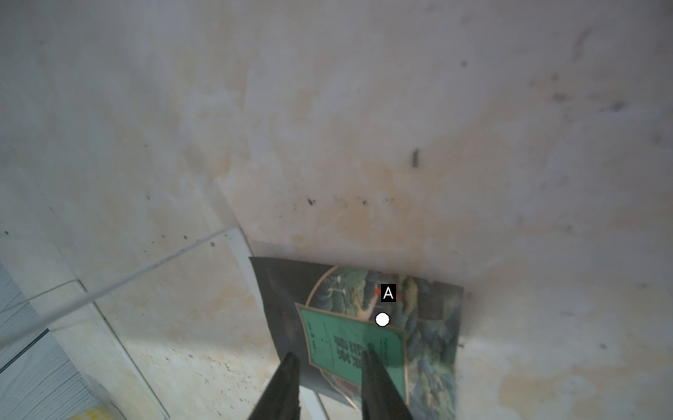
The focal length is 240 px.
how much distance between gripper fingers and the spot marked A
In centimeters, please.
2.5 cm.
